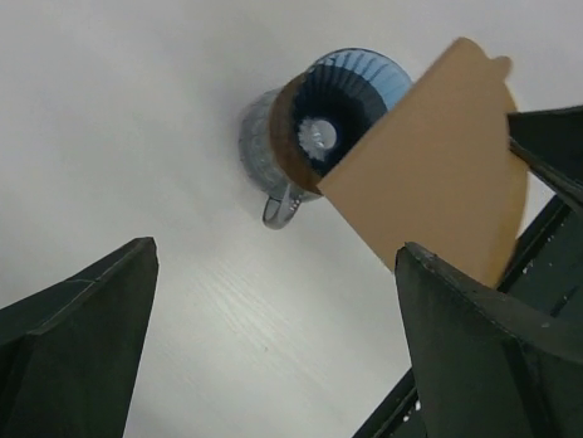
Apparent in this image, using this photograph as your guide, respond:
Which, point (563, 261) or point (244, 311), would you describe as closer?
point (244, 311)

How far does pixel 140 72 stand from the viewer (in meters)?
0.44

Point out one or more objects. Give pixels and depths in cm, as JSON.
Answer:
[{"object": "filter", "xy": [434, 178], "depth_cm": 23.8}]

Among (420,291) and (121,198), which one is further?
(121,198)

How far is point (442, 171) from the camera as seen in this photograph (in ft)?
0.78

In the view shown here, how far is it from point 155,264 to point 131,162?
0.31 m

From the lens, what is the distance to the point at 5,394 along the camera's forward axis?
68 millimetres

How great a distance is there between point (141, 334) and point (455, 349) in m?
0.08

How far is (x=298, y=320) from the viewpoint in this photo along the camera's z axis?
481 millimetres

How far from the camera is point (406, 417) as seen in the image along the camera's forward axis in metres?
0.51

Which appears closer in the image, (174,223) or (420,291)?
(420,291)

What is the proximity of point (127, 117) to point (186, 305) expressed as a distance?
179 millimetres

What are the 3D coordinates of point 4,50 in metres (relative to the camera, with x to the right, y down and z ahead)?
(-0.250, -0.146, 0.406)

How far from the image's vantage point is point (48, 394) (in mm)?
81

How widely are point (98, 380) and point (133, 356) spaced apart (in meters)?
0.03

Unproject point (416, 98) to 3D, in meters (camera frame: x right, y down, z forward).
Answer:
(0.061, -0.059, 0.239)

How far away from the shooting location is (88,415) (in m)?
0.10

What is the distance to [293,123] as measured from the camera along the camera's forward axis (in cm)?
36.7
